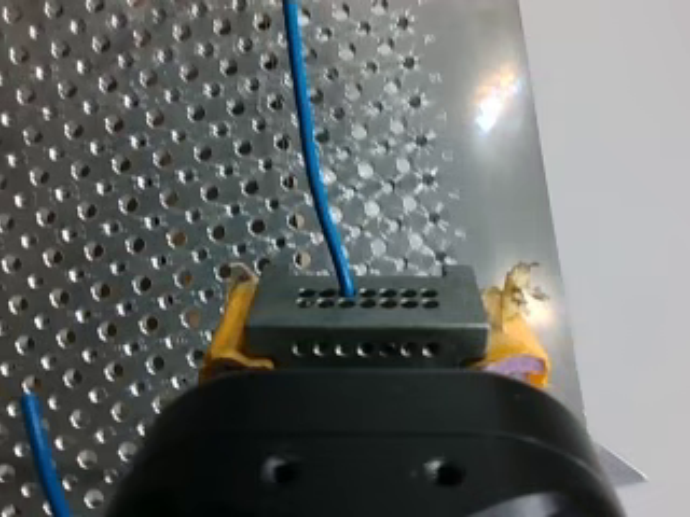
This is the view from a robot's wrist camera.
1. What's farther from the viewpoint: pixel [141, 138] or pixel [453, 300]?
pixel [141, 138]
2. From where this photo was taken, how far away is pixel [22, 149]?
12.8 in
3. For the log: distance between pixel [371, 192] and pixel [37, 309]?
6.9 in
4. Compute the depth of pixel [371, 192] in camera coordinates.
13.0 in
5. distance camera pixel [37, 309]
12.7 in
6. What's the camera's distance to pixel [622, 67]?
13.6 in
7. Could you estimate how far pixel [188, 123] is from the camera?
12.9 in
